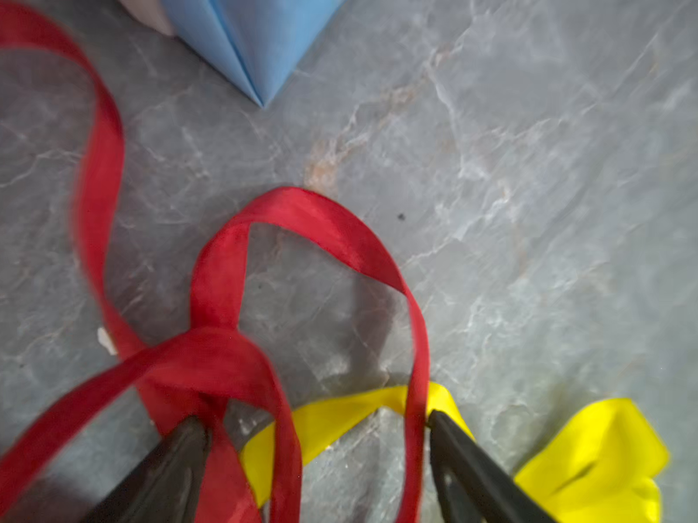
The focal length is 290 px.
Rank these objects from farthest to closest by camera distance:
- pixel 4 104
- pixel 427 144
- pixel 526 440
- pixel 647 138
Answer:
pixel 647 138
pixel 526 440
pixel 427 144
pixel 4 104

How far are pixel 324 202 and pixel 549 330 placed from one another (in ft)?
0.400

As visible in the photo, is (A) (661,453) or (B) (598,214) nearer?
(A) (661,453)

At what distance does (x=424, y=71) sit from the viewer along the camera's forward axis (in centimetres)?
12.0

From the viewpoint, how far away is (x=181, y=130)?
8.7cm

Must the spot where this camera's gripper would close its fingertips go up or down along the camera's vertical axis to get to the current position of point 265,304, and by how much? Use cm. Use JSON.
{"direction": "up", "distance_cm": 3.6}

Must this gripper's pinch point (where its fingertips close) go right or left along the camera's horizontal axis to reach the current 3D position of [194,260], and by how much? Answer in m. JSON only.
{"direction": "left", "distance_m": 0.040}

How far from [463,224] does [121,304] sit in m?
0.129

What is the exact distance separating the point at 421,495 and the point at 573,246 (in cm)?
12.5

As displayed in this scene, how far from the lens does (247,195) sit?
0.096m

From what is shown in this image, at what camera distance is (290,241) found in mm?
102

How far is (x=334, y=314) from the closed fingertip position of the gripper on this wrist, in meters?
0.035

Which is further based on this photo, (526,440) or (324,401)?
(526,440)

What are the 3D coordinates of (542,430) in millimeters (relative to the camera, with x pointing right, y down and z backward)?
(89, 74, -149)

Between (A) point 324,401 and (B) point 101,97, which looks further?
(A) point 324,401

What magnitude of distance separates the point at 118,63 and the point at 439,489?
0.155 m

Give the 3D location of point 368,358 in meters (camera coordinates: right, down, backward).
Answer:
(0.007, 0.035, -0.114)

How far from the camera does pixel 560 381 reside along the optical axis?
0.153 metres

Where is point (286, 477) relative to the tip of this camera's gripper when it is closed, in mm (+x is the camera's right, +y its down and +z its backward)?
(-11, 19, -4)

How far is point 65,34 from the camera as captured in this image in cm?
7.5

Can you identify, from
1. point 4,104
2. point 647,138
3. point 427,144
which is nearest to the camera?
point 4,104

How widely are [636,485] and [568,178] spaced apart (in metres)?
0.119

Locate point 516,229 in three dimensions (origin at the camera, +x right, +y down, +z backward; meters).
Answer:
(0.073, -0.013, -0.140)

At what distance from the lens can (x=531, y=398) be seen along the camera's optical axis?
0.479 ft

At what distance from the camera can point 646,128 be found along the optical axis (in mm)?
170

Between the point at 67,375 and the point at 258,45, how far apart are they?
103 millimetres

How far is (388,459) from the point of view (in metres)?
0.119
